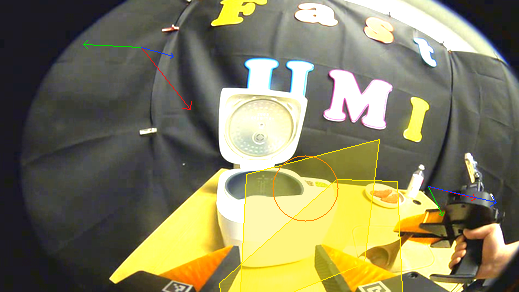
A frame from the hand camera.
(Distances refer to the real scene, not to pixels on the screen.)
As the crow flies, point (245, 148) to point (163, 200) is 756 mm.
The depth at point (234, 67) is 811 mm.
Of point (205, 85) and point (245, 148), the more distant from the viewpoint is point (205, 85).
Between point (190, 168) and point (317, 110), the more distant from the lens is point (190, 168).
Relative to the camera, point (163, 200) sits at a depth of 905 mm.
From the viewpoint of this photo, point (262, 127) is 503 mm away.
